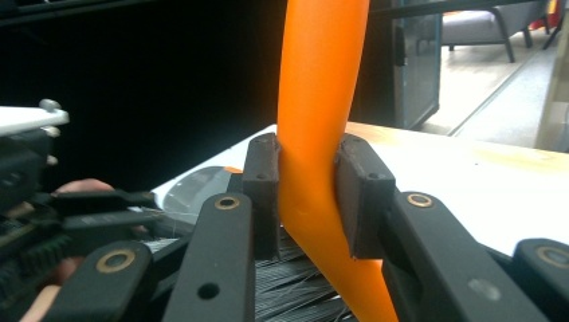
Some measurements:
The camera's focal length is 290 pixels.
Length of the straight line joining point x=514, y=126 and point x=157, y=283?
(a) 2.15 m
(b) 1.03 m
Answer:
a
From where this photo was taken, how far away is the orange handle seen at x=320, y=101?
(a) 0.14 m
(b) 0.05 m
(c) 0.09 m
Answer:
c
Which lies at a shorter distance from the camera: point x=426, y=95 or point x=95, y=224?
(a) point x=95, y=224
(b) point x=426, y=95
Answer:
a
